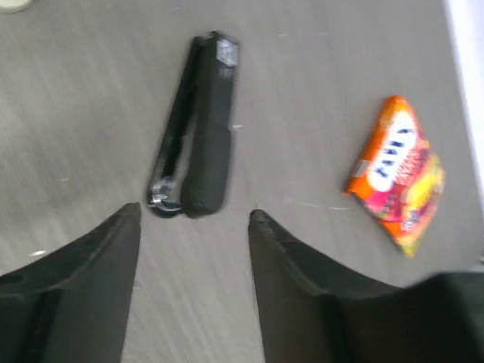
Prompt: The white label near (401,136) — left of the gripper or not?
Options: Yes | No
Response: No

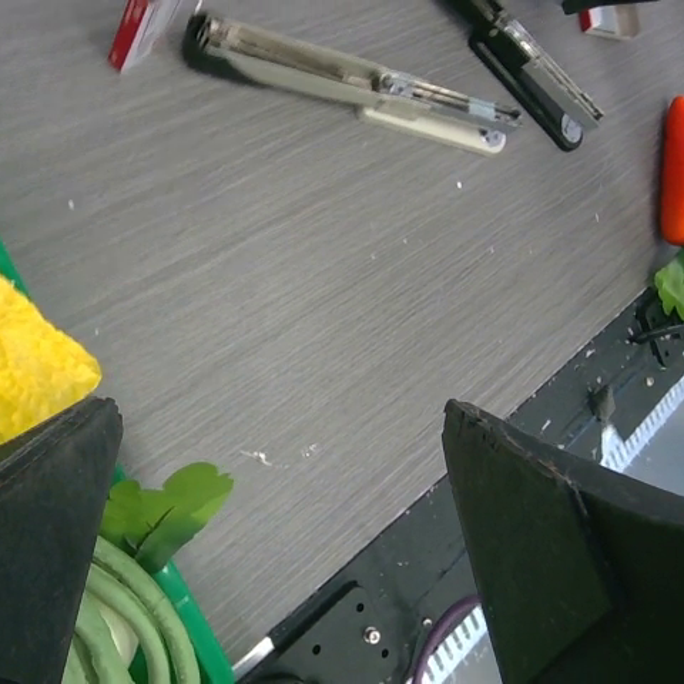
Prompt: The stapler near (228,49) — left of the gripper or not?
Options: Yes | No
Response: Yes

